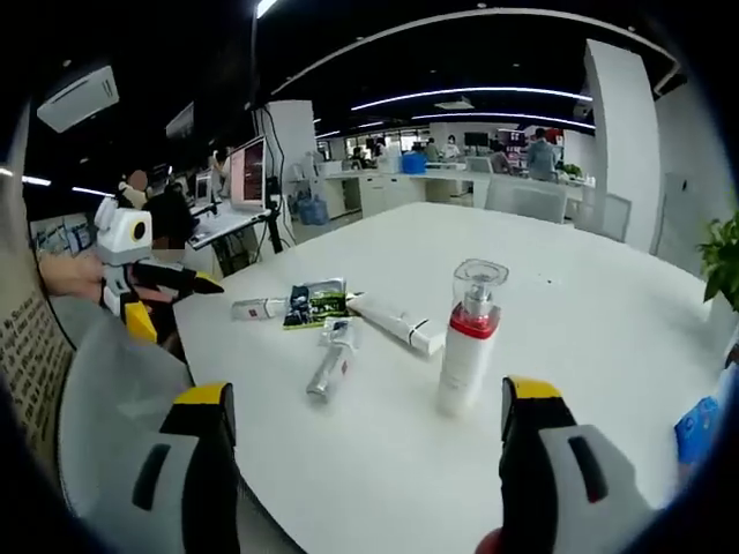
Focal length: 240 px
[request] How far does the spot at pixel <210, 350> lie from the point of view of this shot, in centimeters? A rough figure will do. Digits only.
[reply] 35
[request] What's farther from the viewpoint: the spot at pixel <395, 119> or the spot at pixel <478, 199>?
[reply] spot at pixel <395, 119>
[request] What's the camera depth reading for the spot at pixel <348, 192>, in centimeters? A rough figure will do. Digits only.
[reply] 394
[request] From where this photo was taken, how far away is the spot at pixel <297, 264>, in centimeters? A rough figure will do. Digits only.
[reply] 63
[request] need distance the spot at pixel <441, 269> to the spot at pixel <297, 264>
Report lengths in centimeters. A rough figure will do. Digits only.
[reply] 37
